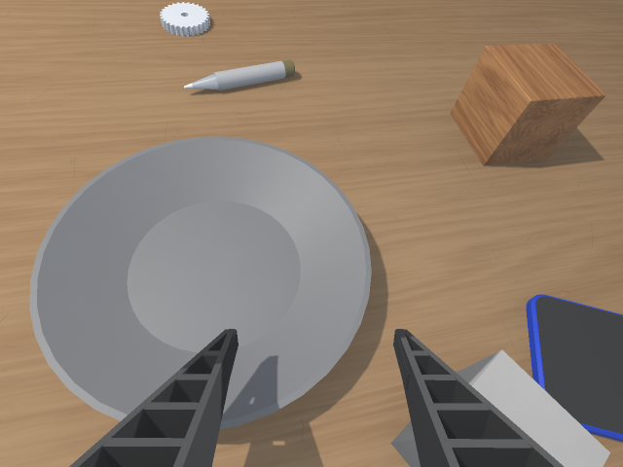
1. Of the two, the marker at (x=245, y=76) and the surface at (x=348, y=231), which is closest to the camera?
That would be the surface at (x=348, y=231).
2. Order the cube at (x=524, y=413) and the gear at (x=185, y=18) by distance to the camera: which is closest?
Should be the cube.
3. Is the plate at (x=201, y=275) in front of the block at (x=523, y=102), as seen from the camera? True or false?
true
4. Would you say the surface at (x=423, y=64) lies more than 0.8 metres from where the camera is? True or false?
false
